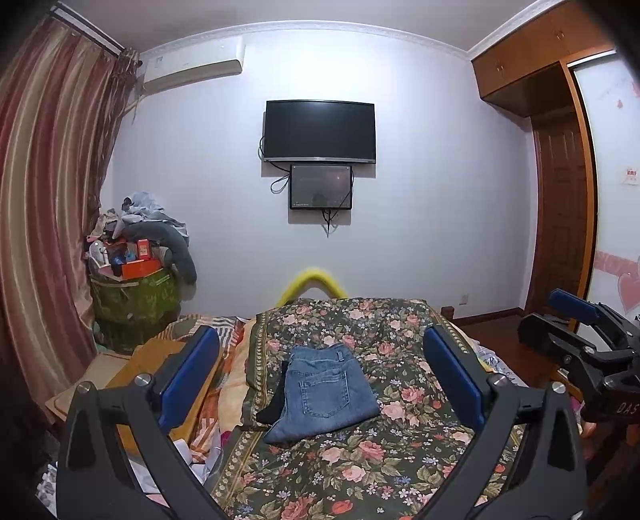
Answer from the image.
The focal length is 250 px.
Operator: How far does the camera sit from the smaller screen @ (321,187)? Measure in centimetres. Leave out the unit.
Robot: 149.4
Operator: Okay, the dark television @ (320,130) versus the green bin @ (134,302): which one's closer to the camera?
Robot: green bin
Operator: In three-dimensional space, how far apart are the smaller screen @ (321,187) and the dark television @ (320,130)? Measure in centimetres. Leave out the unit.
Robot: 37.9
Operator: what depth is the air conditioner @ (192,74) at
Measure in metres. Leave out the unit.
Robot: 1.234
